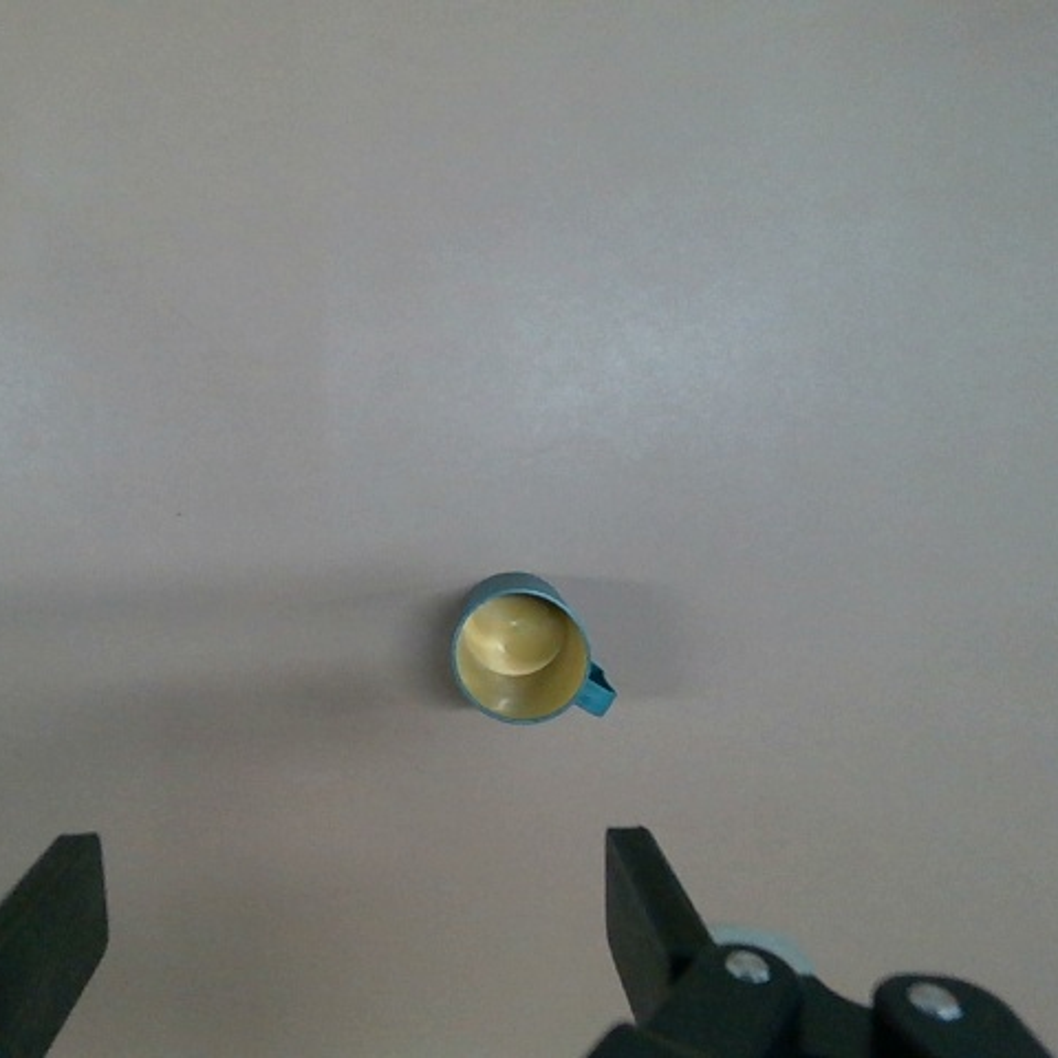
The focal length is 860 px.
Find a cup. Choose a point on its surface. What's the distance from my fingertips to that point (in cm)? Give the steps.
Where the fingertips would meet: pixel (358, 843), depth ≈ 16.4 cm
Cup: pixel (521, 655), depth ≈ 60.3 cm
Ahead = object depth − fingertip depth = 60.3 − 16.4 = 43.9 cm
Right of the fingertips ≈ 8.6 cm
Down from the fingertips ≈ 2.7 cm
Straight-line distance = √(ahead² + right² + down²) = √(43.9² + 8.6² + 2.7²) = 44.8 cm
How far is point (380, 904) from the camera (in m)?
0.63
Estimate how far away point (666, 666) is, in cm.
59.7
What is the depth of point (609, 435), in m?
0.59
